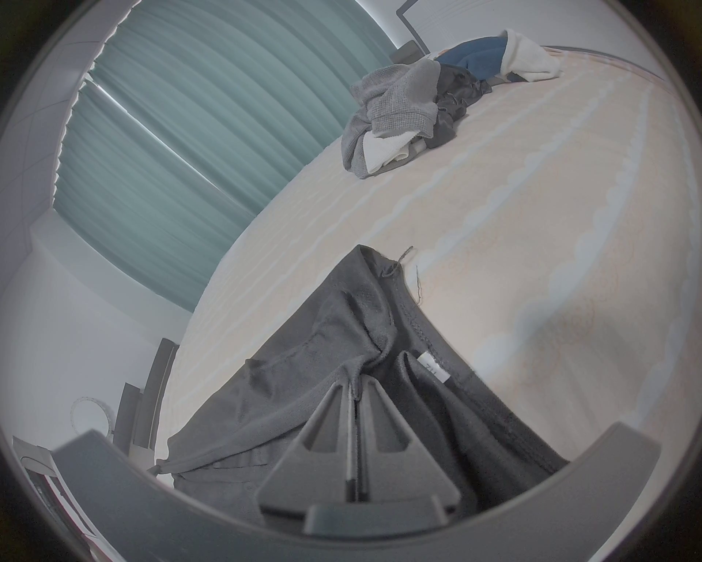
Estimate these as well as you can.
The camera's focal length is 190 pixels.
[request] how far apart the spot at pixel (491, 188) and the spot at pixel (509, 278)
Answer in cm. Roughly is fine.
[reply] About 9 centimeters.
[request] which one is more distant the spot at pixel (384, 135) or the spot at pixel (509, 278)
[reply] The spot at pixel (384, 135).
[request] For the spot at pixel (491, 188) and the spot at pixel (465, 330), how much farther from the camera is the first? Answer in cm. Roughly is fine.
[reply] About 3 centimeters.
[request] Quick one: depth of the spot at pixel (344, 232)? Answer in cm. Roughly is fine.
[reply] About 23 centimeters.
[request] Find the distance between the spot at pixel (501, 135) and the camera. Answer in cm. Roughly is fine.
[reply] About 14 centimeters.
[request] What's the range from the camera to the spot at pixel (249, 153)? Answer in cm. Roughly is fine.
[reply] About 112 centimeters.
